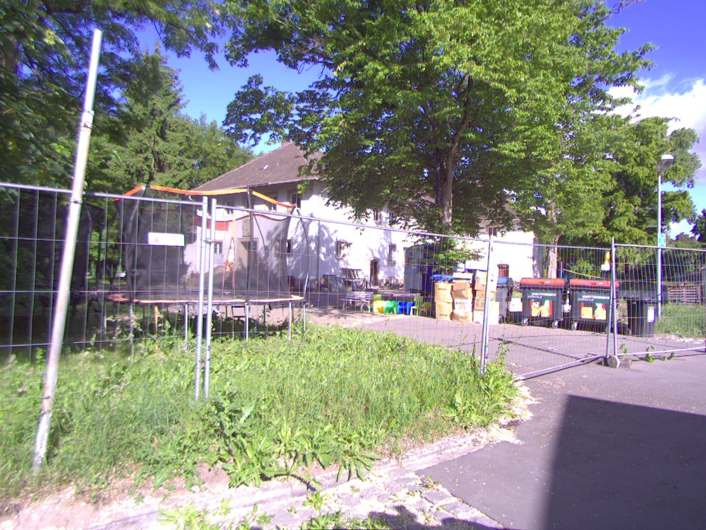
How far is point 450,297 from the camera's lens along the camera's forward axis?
1433 cm

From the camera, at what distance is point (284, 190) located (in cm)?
3187

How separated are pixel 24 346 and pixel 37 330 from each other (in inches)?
80.2

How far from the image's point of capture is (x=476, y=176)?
57.0 ft

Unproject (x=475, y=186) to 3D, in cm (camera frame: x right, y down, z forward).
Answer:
(494, -306, 1754)

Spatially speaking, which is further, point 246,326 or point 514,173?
point 514,173

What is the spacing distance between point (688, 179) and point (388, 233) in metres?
44.1

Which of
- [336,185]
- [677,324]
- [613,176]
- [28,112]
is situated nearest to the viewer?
[28,112]

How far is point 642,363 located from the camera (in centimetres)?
726

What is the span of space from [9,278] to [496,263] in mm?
49101

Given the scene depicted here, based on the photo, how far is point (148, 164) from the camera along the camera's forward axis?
3532cm

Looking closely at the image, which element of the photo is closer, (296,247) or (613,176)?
(296,247)

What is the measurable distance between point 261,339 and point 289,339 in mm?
492

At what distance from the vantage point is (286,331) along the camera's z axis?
788cm

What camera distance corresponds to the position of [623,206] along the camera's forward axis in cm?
4369

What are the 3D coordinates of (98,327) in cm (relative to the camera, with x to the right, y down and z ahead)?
(-537, 125, 912)

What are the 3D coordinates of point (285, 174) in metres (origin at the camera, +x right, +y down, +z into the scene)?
(-4.85, -6.23, 31.06)

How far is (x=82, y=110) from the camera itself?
9.49ft

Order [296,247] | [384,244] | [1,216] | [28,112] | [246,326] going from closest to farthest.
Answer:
[28,112] → [1,216] → [246,326] → [296,247] → [384,244]

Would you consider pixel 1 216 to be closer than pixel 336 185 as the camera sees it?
Yes

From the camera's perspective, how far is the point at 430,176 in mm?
17787

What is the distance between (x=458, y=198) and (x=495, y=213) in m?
1.64

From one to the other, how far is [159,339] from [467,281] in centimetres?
998
